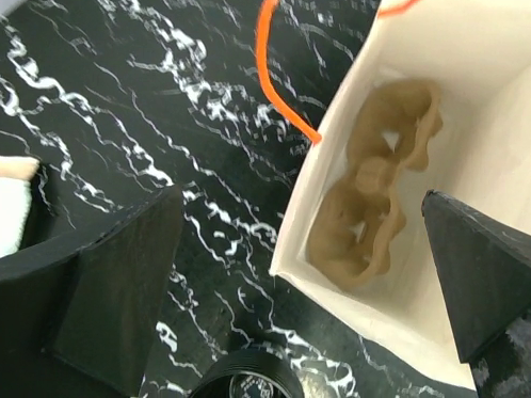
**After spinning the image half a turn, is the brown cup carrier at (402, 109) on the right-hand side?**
no

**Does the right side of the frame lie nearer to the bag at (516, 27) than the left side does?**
yes

